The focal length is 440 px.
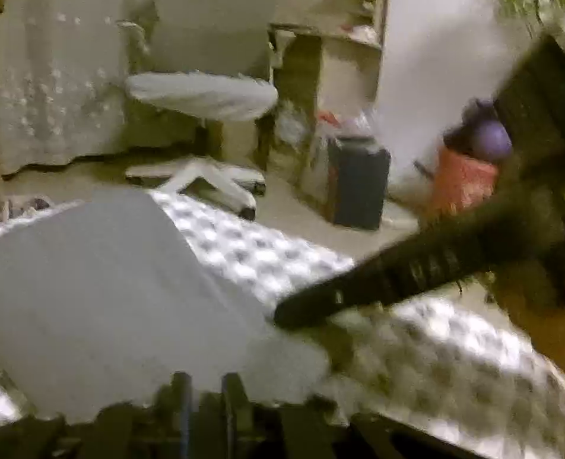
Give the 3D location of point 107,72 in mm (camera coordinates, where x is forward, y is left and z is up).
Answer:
(1797, 753, 725)

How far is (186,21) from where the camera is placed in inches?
60.33

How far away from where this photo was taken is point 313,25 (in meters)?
2.13

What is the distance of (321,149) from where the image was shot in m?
1.79

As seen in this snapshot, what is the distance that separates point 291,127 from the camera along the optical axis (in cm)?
197.7

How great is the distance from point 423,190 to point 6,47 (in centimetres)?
180.7

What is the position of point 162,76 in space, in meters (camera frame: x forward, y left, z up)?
(1.356, 0.371, 0.507)

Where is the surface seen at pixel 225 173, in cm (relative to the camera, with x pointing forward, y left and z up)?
(165.3, 20.9, 21.3)

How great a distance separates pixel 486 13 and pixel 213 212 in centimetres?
159.0

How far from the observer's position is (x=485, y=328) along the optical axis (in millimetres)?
324

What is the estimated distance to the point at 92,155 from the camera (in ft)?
6.43

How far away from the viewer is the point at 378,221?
5.196ft

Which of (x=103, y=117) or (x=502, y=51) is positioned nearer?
(x=502, y=51)

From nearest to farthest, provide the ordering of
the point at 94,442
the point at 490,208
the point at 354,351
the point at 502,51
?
the point at 94,442 → the point at 490,208 → the point at 354,351 → the point at 502,51

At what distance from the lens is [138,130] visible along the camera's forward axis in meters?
1.99

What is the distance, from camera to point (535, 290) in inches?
7.27

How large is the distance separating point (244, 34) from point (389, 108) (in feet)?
2.41

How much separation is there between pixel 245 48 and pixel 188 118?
606 millimetres

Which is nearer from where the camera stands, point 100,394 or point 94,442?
point 94,442

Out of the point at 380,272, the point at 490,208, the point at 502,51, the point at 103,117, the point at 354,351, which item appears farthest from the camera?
the point at 103,117

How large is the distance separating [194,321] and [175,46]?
1571 mm

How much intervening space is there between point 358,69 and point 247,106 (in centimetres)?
82.8
